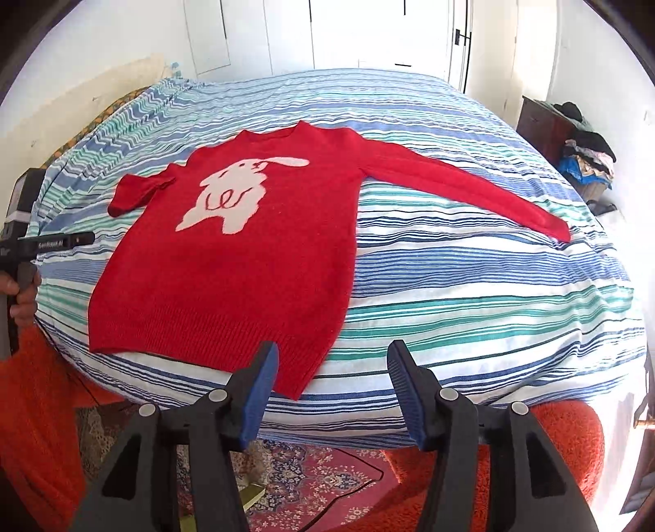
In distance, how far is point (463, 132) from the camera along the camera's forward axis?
466 mm

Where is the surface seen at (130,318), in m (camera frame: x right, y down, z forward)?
(-0.223, 0.042, 0.214)

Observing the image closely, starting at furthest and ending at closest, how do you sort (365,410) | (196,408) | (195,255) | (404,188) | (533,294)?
1. (404,188)
2. (195,255)
3. (533,294)
4. (365,410)
5. (196,408)

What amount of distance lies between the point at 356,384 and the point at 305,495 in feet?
1.77

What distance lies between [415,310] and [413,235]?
98 millimetres

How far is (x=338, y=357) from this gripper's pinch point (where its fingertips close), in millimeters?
59

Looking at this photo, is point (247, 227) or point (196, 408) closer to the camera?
point (196, 408)

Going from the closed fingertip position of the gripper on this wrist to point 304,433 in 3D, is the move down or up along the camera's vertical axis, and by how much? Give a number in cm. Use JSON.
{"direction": "down", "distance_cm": 8.8}

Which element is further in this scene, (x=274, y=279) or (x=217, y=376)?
(x=274, y=279)

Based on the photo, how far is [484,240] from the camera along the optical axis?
25.0 cm

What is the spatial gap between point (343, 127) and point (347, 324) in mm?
455

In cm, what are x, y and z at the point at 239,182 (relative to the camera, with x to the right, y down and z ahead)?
(-14.3, -15.6, 35.7)

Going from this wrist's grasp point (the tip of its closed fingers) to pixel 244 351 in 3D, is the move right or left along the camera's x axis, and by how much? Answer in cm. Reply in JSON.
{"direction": "left", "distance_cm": 7.0}

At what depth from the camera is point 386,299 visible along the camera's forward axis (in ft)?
0.70

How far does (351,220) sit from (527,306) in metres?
0.21

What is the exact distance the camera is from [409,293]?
0.22 meters

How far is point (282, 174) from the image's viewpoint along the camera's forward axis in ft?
1.17

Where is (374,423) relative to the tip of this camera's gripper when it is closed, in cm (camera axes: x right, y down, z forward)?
(3.2, 7.0, 3.6)

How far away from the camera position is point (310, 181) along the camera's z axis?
1.097 feet

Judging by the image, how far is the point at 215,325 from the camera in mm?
204

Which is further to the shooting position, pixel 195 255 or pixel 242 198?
pixel 242 198

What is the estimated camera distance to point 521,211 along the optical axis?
28.7cm

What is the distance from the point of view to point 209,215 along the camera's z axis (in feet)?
1.00

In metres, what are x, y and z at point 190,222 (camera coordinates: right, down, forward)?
(-0.194, -0.082, 0.302)

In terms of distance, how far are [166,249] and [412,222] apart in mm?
308

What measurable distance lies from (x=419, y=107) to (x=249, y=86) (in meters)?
1.02

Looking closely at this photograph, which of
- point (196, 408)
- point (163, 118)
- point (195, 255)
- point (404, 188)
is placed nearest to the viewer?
point (196, 408)
